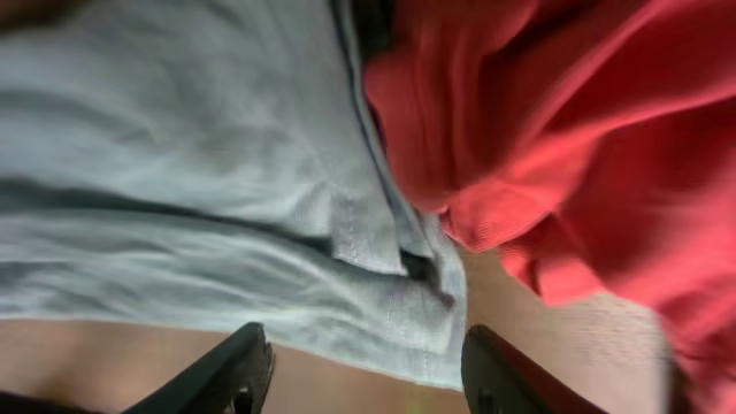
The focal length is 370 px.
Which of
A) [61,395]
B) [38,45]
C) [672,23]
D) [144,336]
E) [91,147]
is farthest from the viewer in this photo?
[61,395]

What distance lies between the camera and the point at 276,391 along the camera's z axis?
0.814ft

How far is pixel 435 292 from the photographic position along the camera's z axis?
14.3 cm

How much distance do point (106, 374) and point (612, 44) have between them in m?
0.411

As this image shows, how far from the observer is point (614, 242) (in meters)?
0.081

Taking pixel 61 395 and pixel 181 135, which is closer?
pixel 181 135

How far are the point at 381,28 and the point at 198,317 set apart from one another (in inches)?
7.04

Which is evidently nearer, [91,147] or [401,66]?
[401,66]

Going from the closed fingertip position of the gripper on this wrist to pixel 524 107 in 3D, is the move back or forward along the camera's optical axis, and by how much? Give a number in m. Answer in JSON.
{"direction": "back", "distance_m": 0.024}

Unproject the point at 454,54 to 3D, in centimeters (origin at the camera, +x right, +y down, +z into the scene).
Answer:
(1.8, -3.0, 7.4)

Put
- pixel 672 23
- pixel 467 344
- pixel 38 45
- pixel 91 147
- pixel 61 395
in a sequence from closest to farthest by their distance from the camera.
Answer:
pixel 672 23 < pixel 467 344 < pixel 38 45 < pixel 91 147 < pixel 61 395

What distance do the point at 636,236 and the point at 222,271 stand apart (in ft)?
0.496

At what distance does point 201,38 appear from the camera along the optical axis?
0.350ft

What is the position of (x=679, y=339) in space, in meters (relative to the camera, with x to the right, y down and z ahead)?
(0.098, 0.042, 0.115)

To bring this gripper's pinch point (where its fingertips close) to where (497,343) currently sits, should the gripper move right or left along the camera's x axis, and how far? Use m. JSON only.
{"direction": "right", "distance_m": 0.028}

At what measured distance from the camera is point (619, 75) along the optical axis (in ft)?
0.218

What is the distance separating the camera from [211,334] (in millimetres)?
225

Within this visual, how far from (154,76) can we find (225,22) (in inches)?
1.35

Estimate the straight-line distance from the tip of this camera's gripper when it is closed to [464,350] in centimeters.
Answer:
2.6

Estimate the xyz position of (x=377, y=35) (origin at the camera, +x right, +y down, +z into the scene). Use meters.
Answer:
(0.003, -0.043, 0.093)

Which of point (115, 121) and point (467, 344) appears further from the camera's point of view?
point (115, 121)

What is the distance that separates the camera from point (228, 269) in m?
0.164

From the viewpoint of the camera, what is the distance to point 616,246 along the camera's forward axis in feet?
0.264

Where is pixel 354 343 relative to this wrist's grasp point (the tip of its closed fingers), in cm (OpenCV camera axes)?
(-0.4, 2.9, 7.9)

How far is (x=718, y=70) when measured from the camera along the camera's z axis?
0.060m

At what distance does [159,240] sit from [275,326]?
69 millimetres

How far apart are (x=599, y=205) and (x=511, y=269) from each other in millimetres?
47
